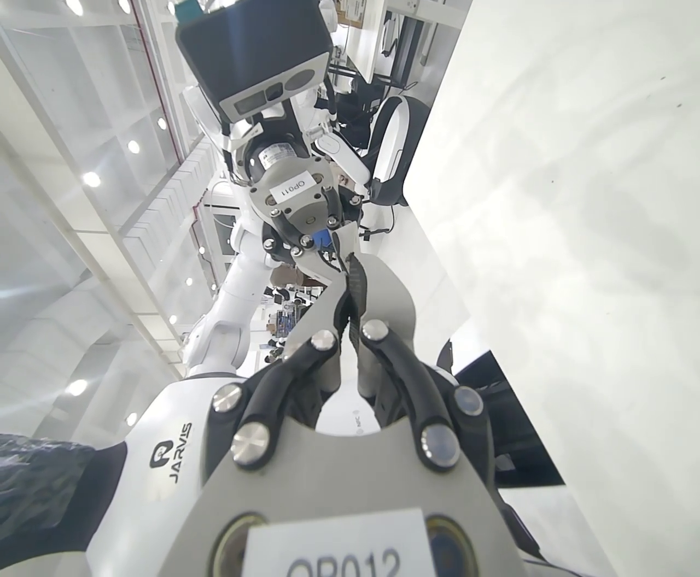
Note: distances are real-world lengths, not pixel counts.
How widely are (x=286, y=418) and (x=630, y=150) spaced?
0.301m

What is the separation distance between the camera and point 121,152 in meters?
3.509

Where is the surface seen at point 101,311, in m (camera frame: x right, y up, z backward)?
(-3.865, -0.592, -3.559)

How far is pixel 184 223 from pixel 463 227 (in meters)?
5.453

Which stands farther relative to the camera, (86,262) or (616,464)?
(86,262)

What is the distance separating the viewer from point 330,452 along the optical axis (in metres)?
0.060

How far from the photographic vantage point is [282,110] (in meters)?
0.199

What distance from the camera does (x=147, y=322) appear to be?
13.022 feet

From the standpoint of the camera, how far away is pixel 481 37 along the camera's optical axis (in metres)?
0.347

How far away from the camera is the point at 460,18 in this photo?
3.457 feet

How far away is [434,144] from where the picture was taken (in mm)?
466

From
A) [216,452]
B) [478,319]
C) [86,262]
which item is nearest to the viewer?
[216,452]

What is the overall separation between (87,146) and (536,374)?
4927 mm

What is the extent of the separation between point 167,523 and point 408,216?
206.7cm

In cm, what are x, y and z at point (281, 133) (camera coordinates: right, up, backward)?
(-7.4, 12.0, -21.1)

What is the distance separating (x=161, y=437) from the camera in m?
0.361

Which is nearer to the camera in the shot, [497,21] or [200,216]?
[497,21]

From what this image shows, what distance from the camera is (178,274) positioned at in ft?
15.046

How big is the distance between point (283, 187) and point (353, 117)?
2169 millimetres

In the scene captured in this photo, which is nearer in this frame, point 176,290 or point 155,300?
point 155,300

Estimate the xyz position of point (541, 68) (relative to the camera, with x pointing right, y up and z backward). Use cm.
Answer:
(19.1, 22.1, -26.6)

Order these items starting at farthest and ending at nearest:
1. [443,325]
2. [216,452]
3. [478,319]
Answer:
1. [443,325]
2. [478,319]
3. [216,452]

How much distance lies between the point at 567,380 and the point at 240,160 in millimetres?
373
